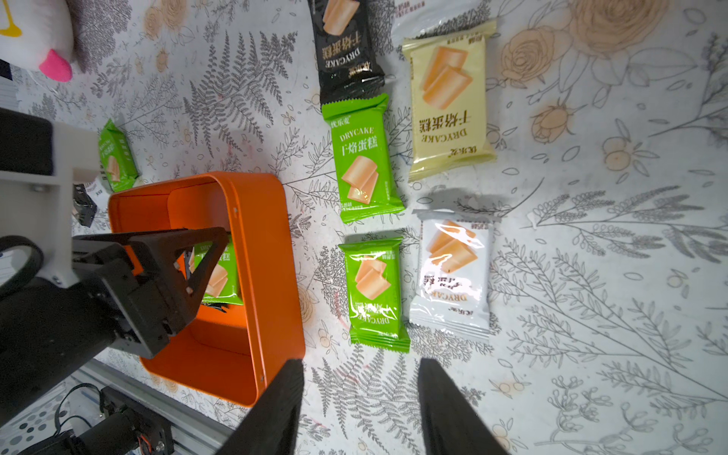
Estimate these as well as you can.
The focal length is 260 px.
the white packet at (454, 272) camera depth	17 cm
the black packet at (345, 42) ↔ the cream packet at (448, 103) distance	8 cm
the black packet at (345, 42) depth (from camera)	17 cm
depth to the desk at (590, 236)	15 cm
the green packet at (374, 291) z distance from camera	19 cm
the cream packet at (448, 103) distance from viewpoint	15 cm
